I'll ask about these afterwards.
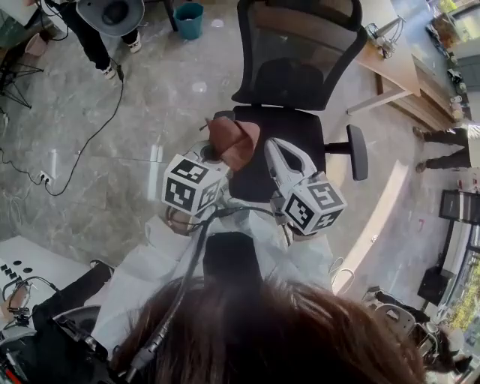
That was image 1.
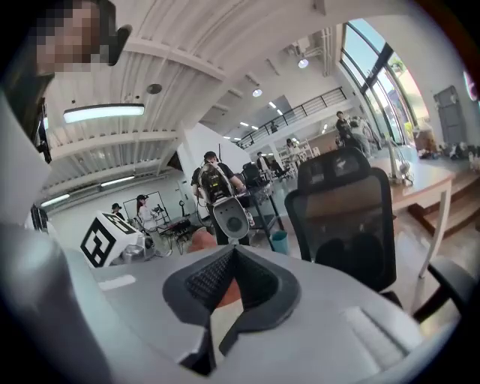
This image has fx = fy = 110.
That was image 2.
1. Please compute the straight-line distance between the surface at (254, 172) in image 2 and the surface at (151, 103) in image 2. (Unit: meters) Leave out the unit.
2.91
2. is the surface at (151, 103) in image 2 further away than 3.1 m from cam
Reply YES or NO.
NO
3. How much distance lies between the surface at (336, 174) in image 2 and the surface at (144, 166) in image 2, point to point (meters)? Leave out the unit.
4.75
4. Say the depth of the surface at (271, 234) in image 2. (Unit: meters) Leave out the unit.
1.44
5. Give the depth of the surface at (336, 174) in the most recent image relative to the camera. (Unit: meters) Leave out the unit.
0.42
